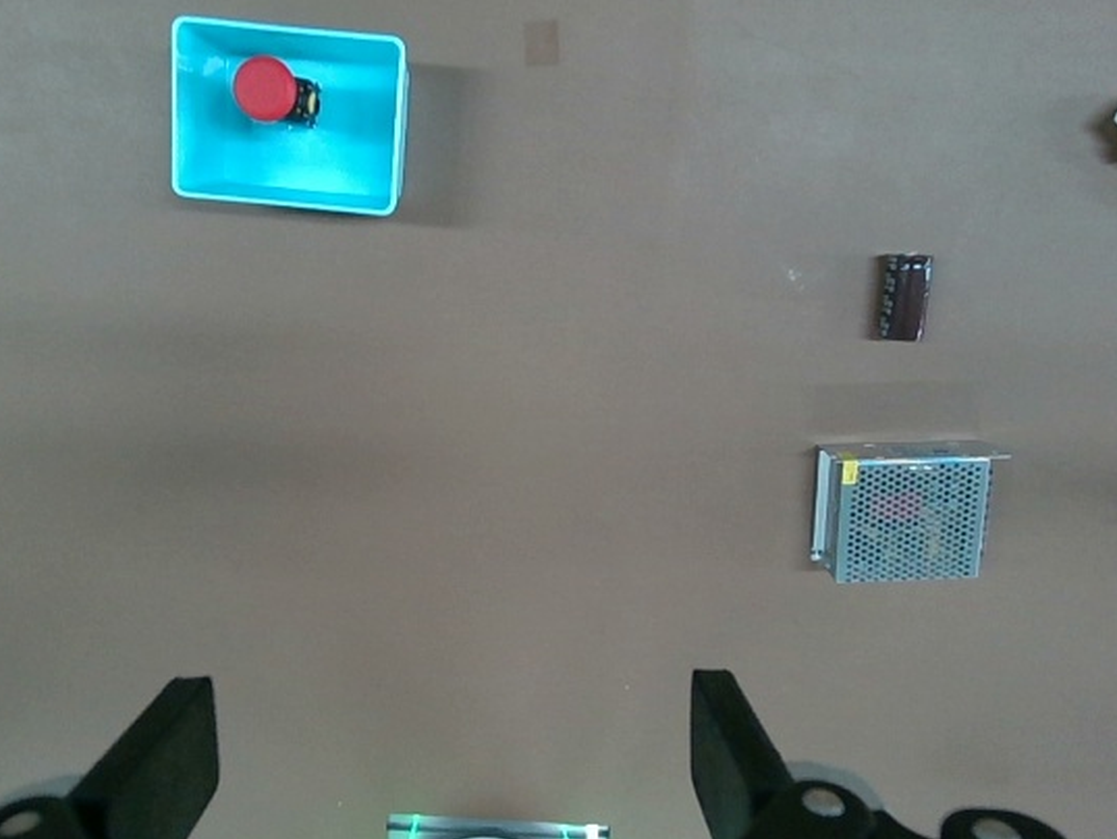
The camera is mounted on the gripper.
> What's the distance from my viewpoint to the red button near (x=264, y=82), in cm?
~49.8 centimetres.
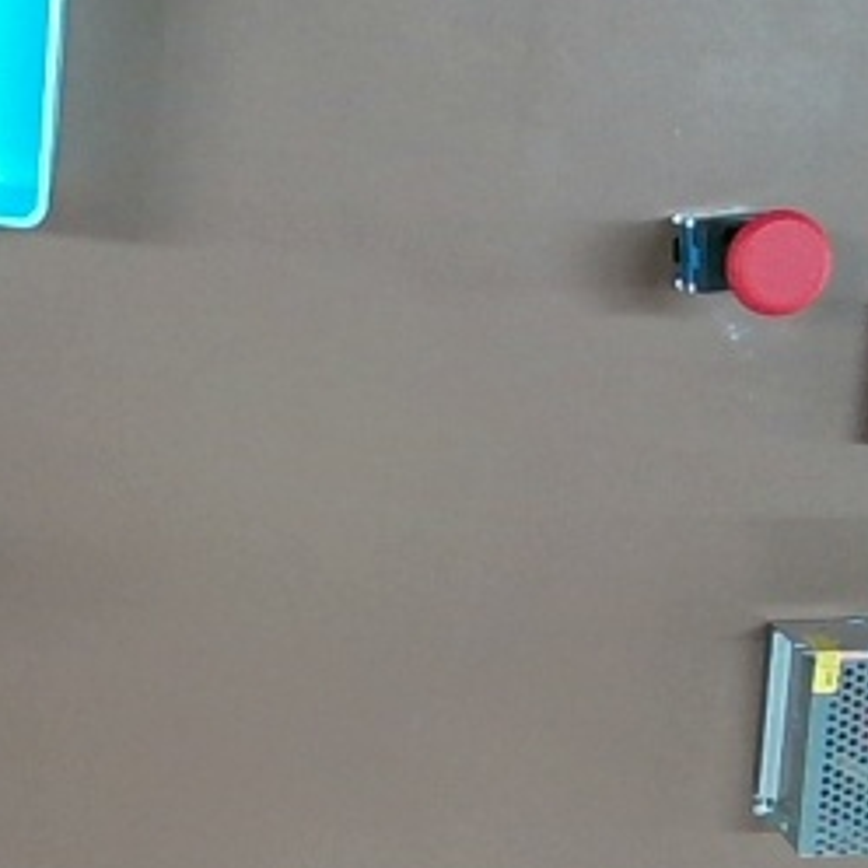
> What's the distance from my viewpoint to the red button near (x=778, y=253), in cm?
~50.1 centimetres.
